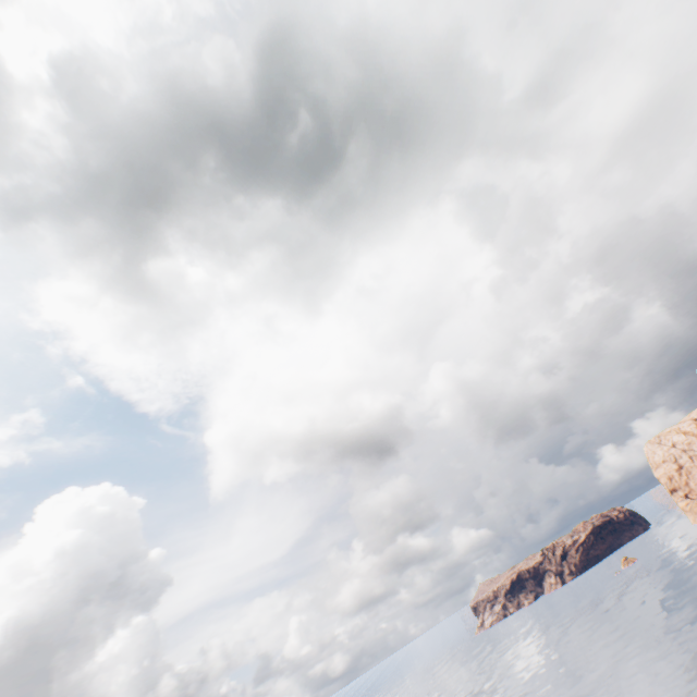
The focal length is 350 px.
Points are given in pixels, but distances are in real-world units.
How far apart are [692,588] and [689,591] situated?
158 cm

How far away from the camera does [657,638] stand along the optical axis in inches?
2456

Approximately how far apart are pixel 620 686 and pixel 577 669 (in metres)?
18.8

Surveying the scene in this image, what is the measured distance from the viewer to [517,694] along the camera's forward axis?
76438mm

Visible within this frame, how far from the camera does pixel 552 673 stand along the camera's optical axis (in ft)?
248

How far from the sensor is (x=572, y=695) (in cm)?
6181

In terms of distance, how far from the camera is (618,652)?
66.4m

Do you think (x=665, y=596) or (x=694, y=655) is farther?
(x=665, y=596)

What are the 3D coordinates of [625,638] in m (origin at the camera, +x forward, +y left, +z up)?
(70.00, -55.67, -58.30)

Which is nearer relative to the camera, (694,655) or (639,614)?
(694,655)

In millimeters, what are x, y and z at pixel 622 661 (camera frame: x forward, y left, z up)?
(62219, -48900, -55900)

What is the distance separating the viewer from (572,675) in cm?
6894

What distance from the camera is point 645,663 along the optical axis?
187ft

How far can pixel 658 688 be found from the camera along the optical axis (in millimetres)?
49062

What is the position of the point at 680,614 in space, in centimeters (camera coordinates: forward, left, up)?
(6550, -6233, -5005)

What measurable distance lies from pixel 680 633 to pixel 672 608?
555 inches

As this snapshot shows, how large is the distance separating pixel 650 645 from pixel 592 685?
1255 cm

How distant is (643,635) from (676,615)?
7.22 metres

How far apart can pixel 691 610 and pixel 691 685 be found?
27.1 m

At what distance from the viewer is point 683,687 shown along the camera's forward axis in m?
46.1
